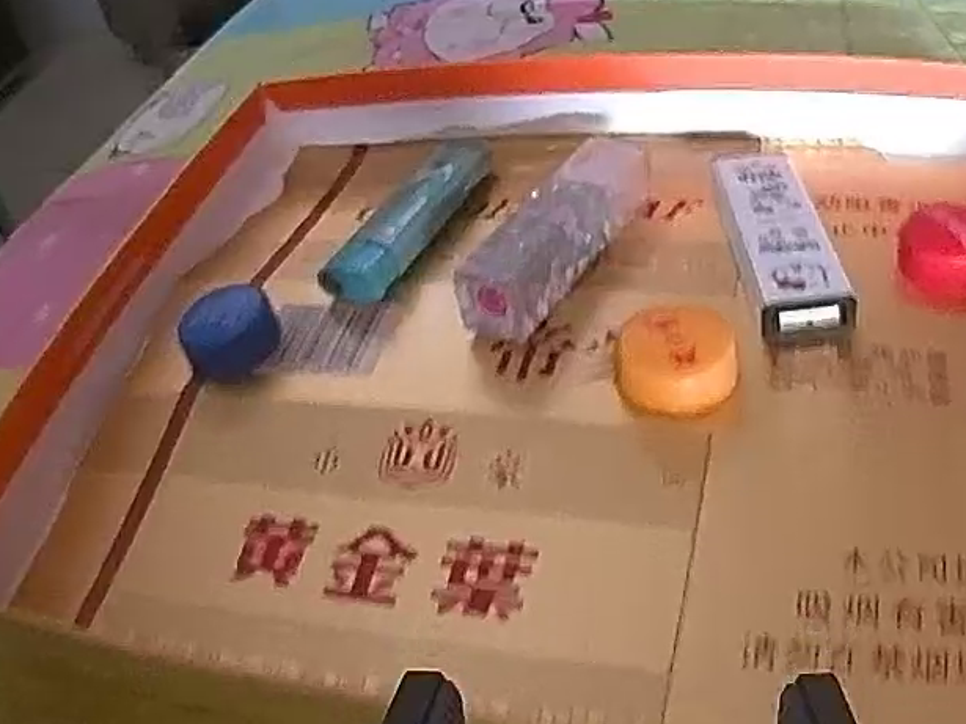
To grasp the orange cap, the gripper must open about 0.029m.
